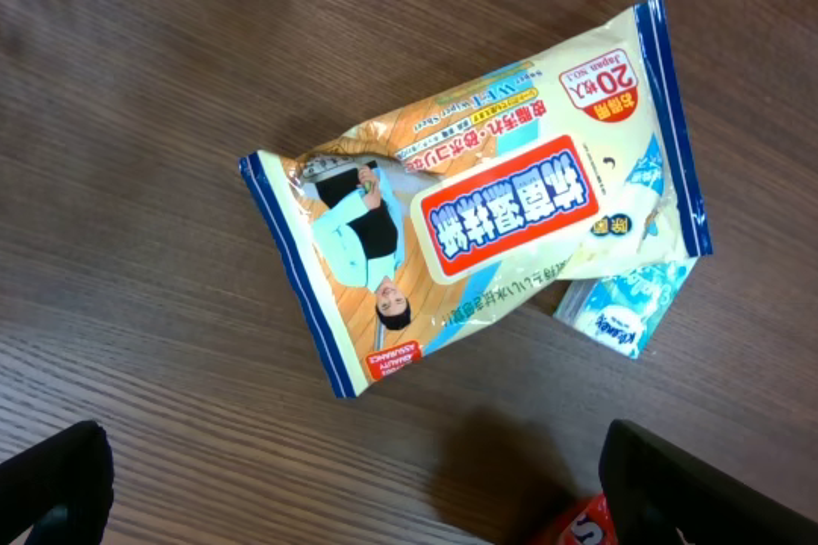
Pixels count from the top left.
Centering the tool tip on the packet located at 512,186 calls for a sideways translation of eight centimetres right.
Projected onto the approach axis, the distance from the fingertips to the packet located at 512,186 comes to seventeen centimetres.
